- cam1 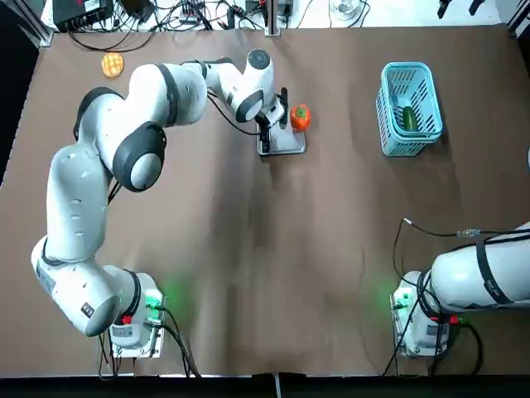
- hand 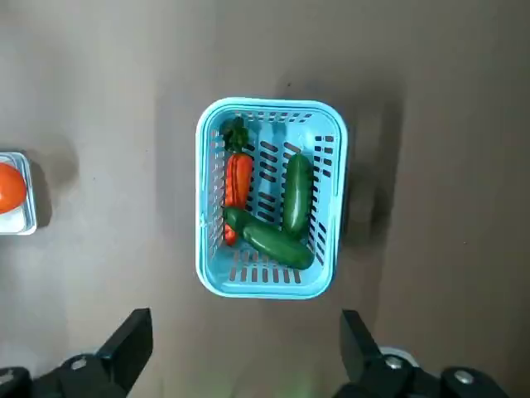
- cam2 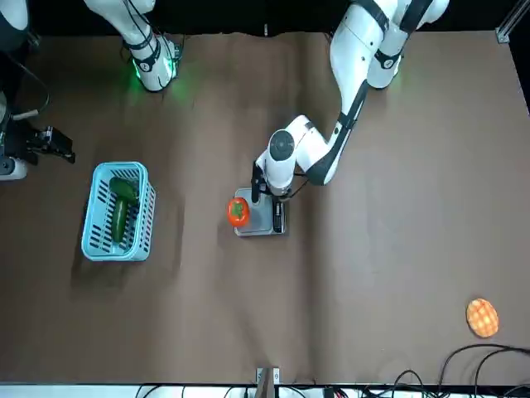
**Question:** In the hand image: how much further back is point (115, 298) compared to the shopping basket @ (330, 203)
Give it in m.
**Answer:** Looks like 0.168 m.

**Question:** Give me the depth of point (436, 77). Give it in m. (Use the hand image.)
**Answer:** Maybe 0.549 m.

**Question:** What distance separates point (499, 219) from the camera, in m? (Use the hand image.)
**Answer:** About 0.601 m.

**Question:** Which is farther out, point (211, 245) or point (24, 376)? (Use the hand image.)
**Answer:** I think point (211, 245).

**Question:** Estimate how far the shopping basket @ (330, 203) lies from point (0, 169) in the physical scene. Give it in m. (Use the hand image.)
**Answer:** Just about 0.508 m.

